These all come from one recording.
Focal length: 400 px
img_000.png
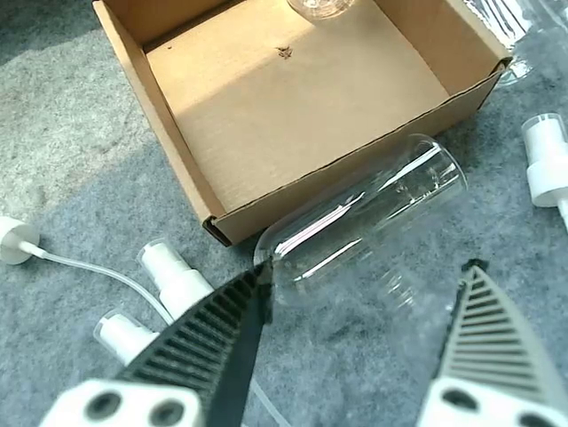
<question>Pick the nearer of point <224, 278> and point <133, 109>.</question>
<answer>That would be point <224, 278>.</answer>
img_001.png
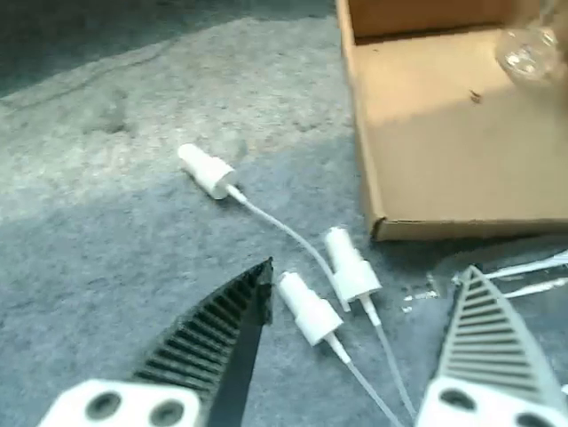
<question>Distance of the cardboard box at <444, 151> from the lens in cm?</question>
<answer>About 25.6 cm from the camera.</answer>
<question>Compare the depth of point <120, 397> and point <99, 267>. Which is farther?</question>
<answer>point <99, 267></answer>
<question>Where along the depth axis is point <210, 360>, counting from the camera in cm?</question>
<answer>The depth is 9.2 cm.</answer>
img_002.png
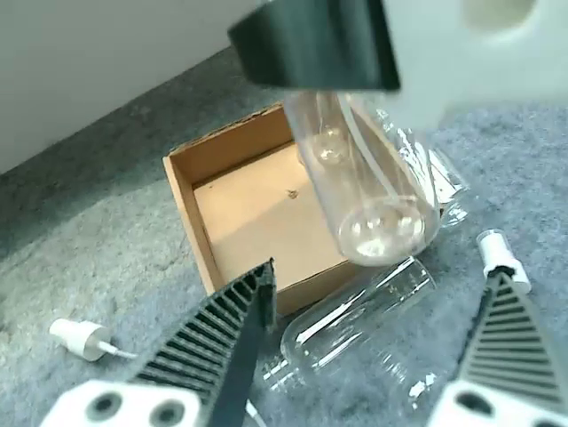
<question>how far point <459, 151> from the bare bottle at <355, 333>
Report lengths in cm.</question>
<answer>Looks like 17.2 cm.</answer>
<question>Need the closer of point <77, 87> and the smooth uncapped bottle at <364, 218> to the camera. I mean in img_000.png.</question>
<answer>Closer: the smooth uncapped bottle at <364, 218></answer>
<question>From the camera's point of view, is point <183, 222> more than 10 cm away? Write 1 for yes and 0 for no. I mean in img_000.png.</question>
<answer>1</answer>
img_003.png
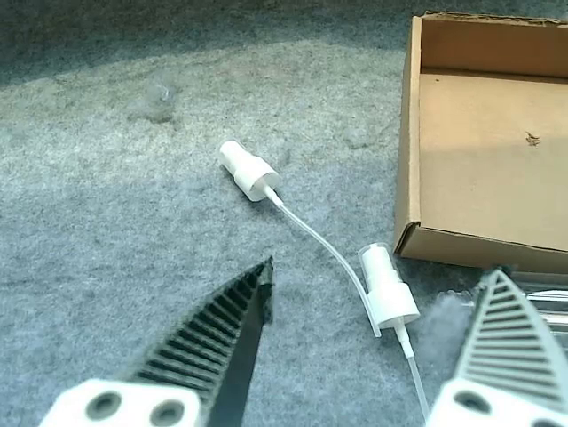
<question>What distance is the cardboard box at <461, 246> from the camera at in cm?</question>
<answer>Somewhere near 19.5 cm.</answer>
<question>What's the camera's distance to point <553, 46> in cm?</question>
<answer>The camera is 25.5 cm from point <553, 46>.</answer>
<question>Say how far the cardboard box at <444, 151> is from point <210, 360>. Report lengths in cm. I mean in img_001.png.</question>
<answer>Best guess: 21.5 cm.</answer>
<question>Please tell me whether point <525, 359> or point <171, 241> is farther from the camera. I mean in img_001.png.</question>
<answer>Point <171, 241> is more distant.</answer>
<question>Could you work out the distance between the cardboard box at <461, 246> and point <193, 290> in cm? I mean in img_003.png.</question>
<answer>14.4 cm or so.</answer>
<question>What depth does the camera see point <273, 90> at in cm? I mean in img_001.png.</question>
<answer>I'd say 28.5 cm.</answer>
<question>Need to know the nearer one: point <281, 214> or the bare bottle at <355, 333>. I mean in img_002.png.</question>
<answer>The bare bottle at <355, 333>, I think.</answer>
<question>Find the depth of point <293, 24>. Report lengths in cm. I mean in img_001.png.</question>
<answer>29.9 cm or so.</answer>
